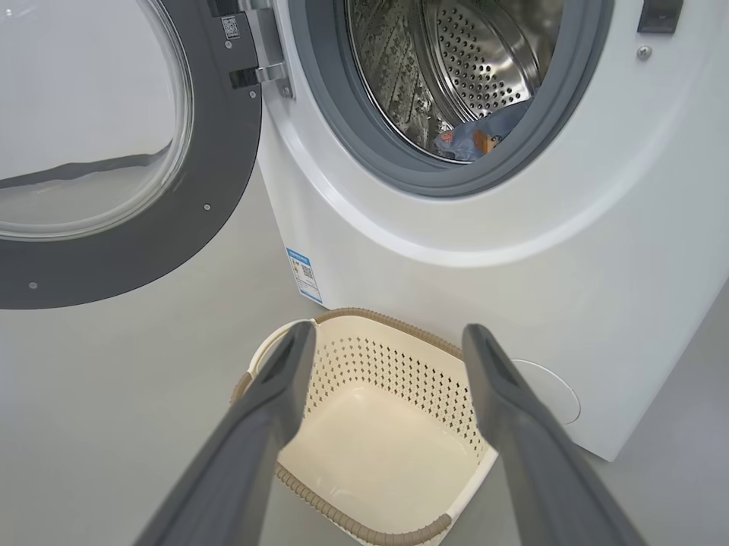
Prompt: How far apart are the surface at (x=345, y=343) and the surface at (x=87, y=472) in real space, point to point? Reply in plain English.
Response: I'd say 15.4 in.

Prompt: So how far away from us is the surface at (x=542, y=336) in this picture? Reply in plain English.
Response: It's roughly 14.3 in from the lens.

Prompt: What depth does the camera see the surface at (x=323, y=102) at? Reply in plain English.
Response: Maybe 17.2 in.

